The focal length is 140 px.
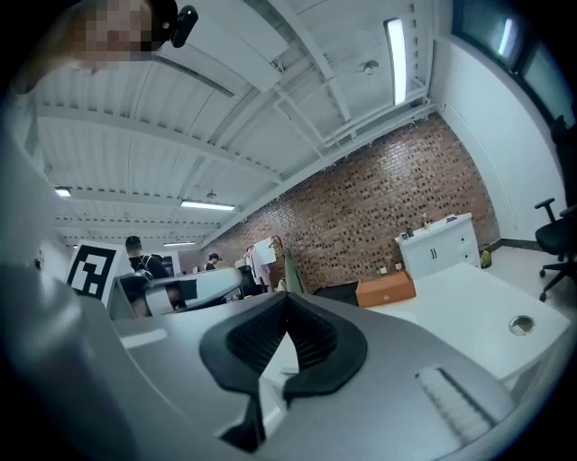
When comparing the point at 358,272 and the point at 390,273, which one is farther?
the point at 358,272

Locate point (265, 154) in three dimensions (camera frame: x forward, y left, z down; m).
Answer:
(2.294, 0.413, -1.302)

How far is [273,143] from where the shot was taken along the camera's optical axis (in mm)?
2100

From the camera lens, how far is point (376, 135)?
181.0cm

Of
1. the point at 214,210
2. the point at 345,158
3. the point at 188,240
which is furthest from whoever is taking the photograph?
the point at 188,240

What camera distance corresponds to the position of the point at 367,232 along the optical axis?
79.11 inches

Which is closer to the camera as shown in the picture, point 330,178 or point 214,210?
point 330,178

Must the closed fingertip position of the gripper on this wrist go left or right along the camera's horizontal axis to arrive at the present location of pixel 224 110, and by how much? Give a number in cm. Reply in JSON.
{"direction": "left", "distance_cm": 77.7}

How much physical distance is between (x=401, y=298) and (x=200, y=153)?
243.3cm

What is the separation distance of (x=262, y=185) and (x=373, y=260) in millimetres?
2843

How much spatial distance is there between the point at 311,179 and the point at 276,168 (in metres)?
0.801

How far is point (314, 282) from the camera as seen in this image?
253.7 centimetres

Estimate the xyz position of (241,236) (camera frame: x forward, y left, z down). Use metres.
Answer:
(3.839, 1.371, 0.308)

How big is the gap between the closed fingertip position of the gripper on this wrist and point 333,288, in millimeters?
715

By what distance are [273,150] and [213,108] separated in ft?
4.075

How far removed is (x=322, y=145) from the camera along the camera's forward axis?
2.377 m

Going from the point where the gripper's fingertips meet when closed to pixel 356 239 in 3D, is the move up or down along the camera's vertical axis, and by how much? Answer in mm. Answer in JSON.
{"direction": "down", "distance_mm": 182}

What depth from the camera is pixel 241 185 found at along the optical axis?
9.699 feet

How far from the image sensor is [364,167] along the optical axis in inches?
79.52

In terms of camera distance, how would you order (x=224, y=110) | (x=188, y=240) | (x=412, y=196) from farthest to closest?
1. (x=188, y=240)
2. (x=412, y=196)
3. (x=224, y=110)

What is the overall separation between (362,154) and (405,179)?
821mm

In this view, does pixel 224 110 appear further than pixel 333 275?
No

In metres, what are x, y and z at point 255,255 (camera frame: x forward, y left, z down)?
(2.759, 0.680, 0.616)

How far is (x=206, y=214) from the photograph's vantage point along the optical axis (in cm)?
379.3

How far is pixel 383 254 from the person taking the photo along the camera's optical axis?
184.8cm

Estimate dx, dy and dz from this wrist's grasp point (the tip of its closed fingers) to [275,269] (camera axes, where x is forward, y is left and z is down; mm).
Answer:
(2939, 288, 962)

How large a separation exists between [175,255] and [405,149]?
8342mm
